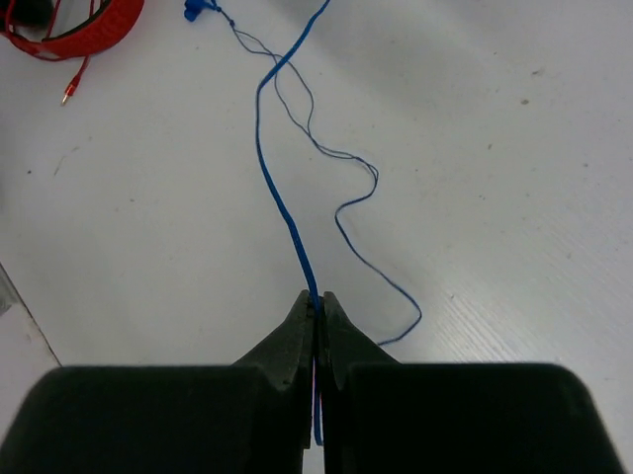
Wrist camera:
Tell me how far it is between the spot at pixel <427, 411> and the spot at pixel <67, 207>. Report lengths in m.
0.479 metres
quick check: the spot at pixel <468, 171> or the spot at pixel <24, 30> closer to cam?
the spot at pixel <468, 171>
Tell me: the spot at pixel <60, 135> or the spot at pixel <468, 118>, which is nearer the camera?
the spot at pixel <468, 118>
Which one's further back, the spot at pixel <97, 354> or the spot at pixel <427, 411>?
the spot at pixel <97, 354>
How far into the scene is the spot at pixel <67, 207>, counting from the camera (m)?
0.416 metres
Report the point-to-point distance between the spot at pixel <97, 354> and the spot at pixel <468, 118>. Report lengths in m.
0.413 metres
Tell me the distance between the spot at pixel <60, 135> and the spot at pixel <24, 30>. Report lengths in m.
0.139 metres
